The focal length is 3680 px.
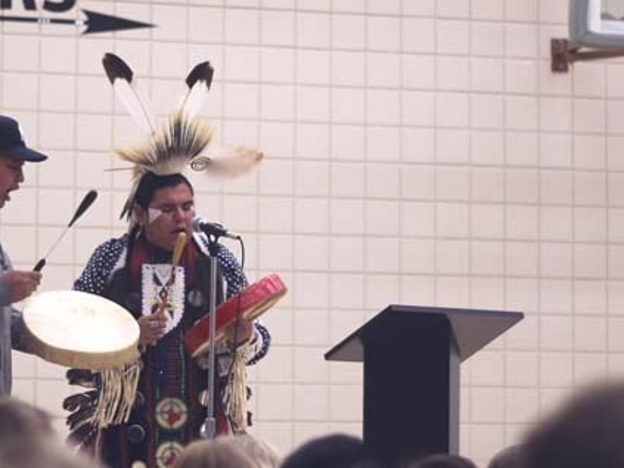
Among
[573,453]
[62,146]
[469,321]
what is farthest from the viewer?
[62,146]

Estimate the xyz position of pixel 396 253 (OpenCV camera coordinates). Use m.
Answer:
(0.35, 0.08, 15.53)

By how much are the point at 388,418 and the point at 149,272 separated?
102 centimetres

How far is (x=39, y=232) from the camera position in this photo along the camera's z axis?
49.0ft

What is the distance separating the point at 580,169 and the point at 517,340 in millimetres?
805

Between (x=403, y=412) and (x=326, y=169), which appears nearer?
(x=403, y=412)

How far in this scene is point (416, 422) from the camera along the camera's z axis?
10.5 metres

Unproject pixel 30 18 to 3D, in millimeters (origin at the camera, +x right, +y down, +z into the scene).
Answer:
(-1152, -881, 15049)

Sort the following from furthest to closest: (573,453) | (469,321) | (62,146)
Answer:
(62,146) → (469,321) → (573,453)

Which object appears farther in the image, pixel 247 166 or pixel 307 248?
pixel 307 248

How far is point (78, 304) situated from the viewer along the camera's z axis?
10782 mm

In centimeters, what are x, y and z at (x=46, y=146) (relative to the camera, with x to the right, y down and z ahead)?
(-108, -35, 1498)

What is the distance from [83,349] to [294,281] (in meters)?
5.06

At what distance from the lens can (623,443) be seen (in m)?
2.48

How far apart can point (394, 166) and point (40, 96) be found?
1.58m

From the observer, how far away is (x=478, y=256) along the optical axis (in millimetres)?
15654

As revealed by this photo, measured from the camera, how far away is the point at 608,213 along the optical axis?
15880 millimetres

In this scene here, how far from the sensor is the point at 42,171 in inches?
591

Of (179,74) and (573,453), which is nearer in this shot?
(573,453)

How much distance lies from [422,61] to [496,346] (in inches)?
49.3

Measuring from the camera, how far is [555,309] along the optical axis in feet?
51.6

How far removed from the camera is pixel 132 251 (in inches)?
454

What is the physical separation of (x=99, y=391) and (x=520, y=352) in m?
4.70
